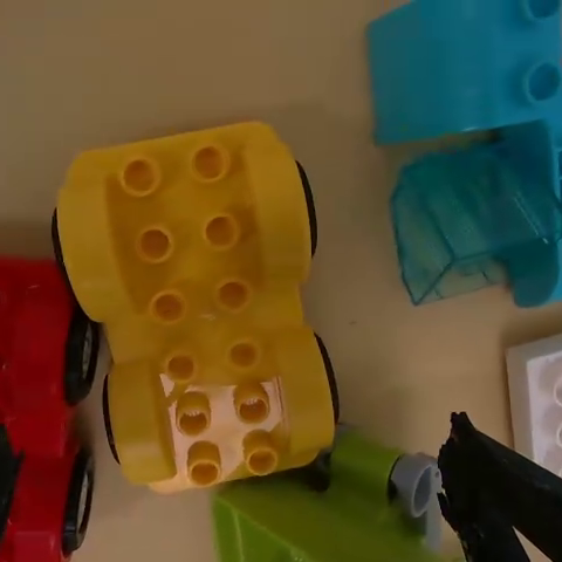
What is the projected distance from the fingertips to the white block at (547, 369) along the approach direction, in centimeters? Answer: About 4.8 centimeters
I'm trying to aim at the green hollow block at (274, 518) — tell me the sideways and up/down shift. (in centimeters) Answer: Right 1.4 centimeters / down 4.3 centimeters
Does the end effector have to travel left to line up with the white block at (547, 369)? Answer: Nope
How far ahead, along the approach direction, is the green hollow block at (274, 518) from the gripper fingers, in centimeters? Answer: About 1.6 centimeters
